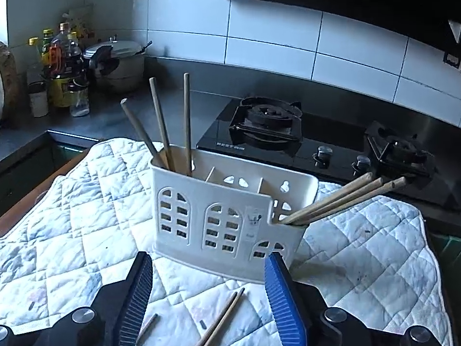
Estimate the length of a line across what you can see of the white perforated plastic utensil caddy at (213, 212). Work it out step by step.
Real size ≈ 18.2 cm
Opposite edges: (154, 198), (303, 234)
Apparent size = √((303 - 154)² + (234 - 198)²) = 153 px
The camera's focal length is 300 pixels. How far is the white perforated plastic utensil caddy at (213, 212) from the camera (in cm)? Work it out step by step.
Depth = focal length · real size / apparent size = 300 · 18.2 / 153 = 35.7 cm
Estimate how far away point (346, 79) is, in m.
0.949
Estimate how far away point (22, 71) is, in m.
0.870
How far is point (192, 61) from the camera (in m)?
1.070
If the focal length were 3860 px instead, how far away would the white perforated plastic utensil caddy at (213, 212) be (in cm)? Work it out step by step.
Depth = focal length · real size / apparent size = 3860 · 18.2 / 153 = 459.2 cm
